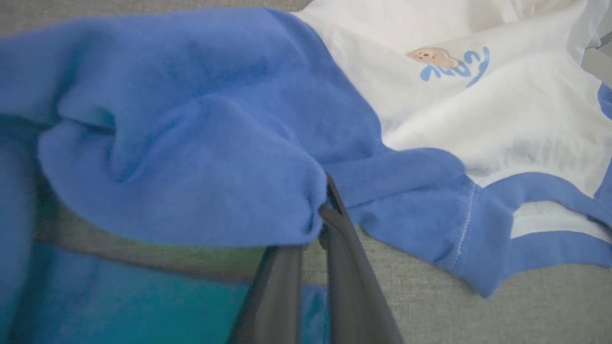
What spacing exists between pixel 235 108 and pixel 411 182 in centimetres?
9.1

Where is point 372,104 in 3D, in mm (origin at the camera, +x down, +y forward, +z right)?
(-33, 128, 37)

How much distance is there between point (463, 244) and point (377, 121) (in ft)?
0.248

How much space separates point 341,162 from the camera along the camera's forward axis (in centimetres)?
11.7

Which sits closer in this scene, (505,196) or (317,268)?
(317,268)

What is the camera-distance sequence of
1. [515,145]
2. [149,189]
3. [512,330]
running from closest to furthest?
[149,189] < [512,330] < [515,145]

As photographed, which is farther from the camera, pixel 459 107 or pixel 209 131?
pixel 459 107

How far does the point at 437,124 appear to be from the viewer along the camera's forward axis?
0.135 metres

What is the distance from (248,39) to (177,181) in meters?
0.070

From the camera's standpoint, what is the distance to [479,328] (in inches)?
4.39

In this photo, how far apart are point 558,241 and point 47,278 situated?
0.264m

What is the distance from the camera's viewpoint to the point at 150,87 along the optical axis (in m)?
0.090

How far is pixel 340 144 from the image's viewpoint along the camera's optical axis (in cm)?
11.8

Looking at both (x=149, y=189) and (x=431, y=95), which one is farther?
(x=431, y=95)

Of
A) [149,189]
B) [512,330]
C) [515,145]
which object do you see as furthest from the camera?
[515,145]

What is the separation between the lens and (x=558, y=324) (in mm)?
124

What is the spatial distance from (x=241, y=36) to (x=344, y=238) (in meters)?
0.095

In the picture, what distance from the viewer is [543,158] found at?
0.150 m

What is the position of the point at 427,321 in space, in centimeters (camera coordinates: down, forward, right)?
(7.3, 10.6, 5.7)

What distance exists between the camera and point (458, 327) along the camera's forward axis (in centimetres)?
10.9

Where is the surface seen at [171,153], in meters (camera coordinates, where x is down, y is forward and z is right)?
(-0.004, 0.094, -0.054)

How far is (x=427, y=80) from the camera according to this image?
0.443 ft
